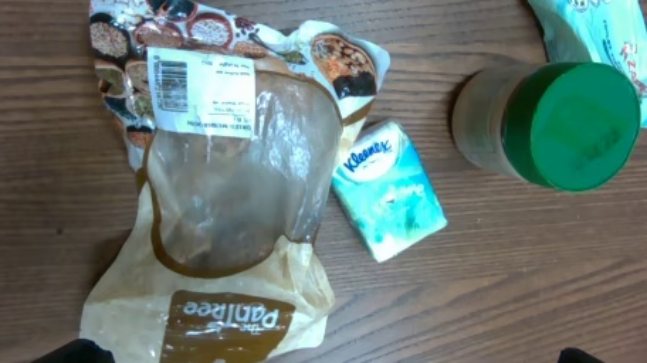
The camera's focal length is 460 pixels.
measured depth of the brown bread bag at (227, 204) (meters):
0.255
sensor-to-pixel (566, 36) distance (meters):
0.289
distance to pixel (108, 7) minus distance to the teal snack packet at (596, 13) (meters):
-0.080
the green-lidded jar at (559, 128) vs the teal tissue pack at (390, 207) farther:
teal tissue pack
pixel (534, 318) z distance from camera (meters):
0.354
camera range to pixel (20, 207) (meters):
0.261
